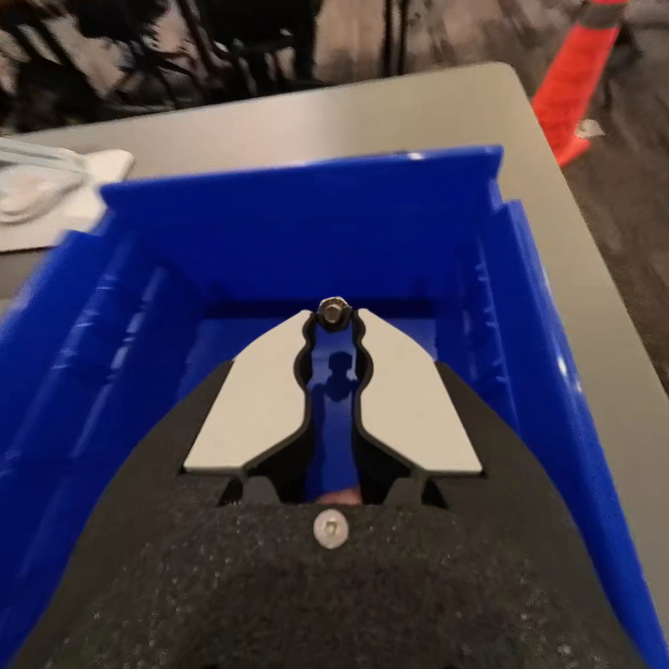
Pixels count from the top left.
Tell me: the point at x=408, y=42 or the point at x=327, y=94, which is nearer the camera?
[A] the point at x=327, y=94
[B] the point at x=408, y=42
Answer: [A]
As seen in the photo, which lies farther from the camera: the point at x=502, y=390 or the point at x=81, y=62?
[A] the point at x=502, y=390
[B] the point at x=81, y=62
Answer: [B]
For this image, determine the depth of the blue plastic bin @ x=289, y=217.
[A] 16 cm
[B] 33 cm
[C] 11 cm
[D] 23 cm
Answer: [A]
